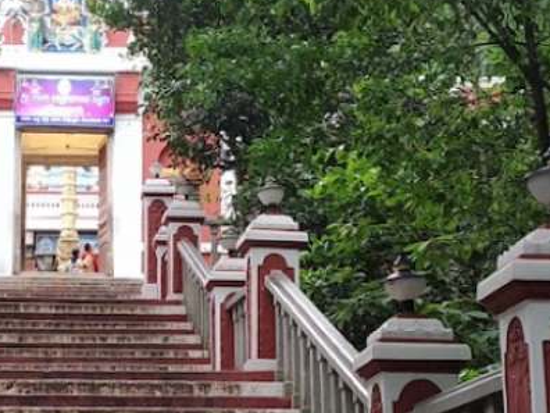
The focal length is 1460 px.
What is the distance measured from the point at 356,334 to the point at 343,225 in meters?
2.23

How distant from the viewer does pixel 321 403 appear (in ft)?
27.3

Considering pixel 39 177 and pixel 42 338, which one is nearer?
pixel 42 338

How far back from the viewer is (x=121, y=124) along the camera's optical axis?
89.2ft

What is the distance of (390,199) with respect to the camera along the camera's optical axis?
35.0ft

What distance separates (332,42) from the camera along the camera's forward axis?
9.91 m

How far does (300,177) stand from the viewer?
15.4 meters

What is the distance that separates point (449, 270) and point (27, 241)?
25942 mm

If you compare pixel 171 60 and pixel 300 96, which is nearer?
pixel 300 96

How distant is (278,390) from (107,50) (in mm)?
18820

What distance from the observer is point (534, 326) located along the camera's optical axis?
4610mm

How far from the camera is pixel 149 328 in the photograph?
12374 millimetres

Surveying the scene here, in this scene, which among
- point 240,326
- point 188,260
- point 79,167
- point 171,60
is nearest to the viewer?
point 240,326

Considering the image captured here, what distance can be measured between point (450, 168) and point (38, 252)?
1141 inches

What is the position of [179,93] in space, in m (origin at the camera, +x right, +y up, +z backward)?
(-1.13, 1.34, -17.33)

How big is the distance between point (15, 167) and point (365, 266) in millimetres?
14046

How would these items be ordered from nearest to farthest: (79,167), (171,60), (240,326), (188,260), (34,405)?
(34,405) < (240,326) < (188,260) < (171,60) < (79,167)

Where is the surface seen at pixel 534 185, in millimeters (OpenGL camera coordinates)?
(837, 69, -4806)

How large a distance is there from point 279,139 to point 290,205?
492 cm

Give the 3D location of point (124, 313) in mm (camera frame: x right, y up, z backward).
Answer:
(-1342, -954, -12969)

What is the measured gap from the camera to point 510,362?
476cm

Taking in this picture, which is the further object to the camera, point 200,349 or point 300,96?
point 200,349

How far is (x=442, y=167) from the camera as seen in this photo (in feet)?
30.9
